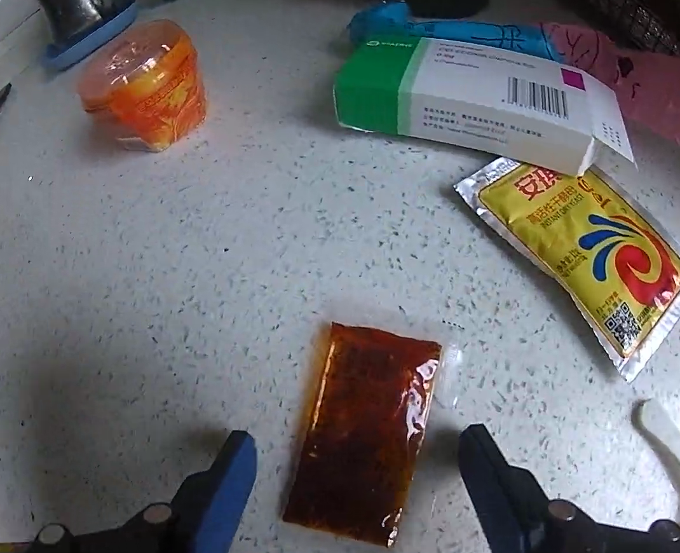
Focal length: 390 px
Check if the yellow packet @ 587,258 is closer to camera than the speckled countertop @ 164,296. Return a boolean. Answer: True
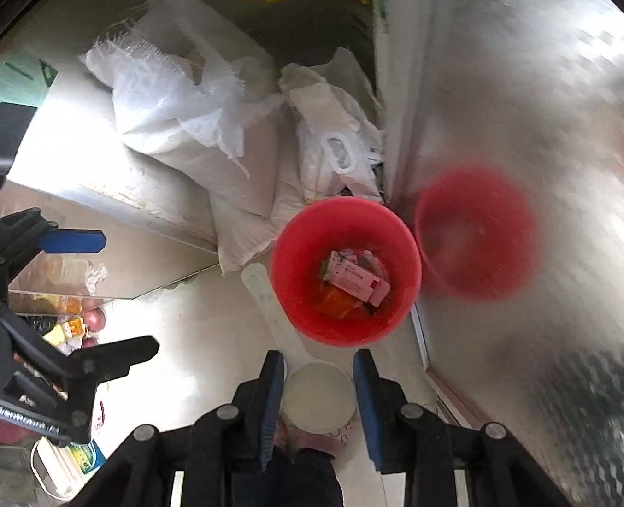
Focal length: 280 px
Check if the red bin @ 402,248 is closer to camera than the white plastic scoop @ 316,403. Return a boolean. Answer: False
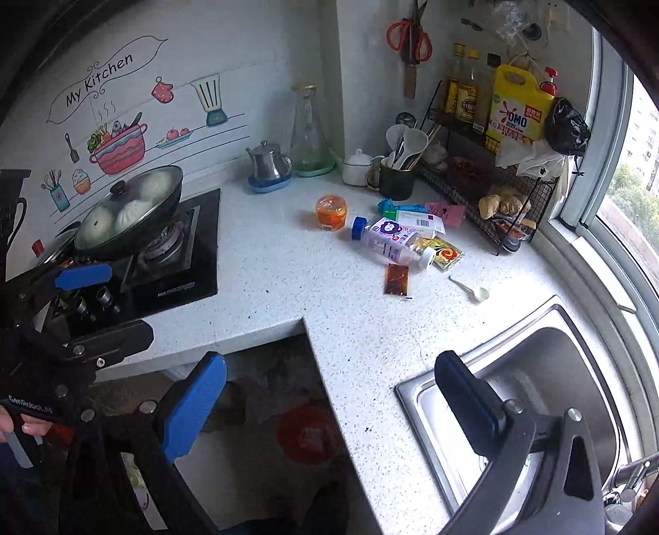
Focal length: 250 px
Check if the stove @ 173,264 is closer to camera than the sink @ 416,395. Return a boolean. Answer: False
